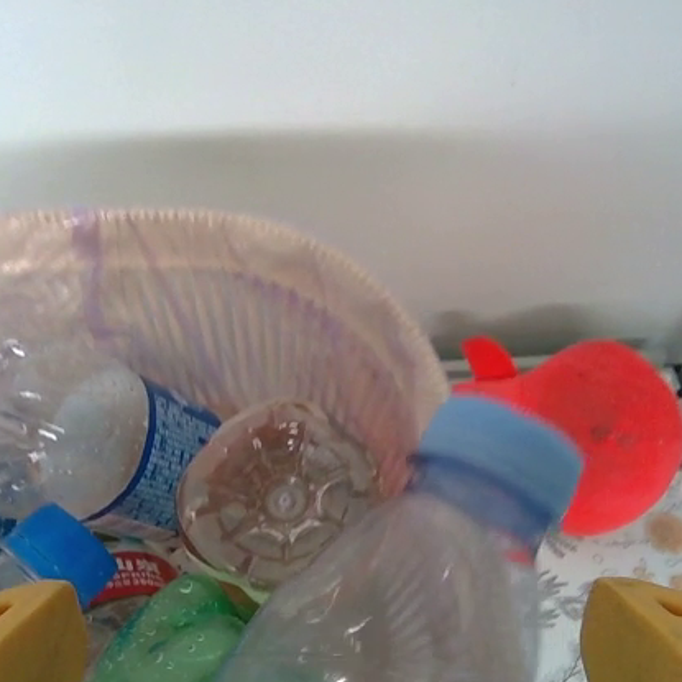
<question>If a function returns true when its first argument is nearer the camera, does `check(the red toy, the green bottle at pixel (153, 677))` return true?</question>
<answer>no</answer>
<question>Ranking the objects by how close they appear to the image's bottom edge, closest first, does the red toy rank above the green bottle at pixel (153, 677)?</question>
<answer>no</answer>
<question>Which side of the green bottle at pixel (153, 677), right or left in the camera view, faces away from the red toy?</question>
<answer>left</answer>
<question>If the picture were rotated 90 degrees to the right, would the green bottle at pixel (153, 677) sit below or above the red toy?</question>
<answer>above</answer>
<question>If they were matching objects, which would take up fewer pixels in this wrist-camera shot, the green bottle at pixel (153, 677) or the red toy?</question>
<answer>the red toy</answer>
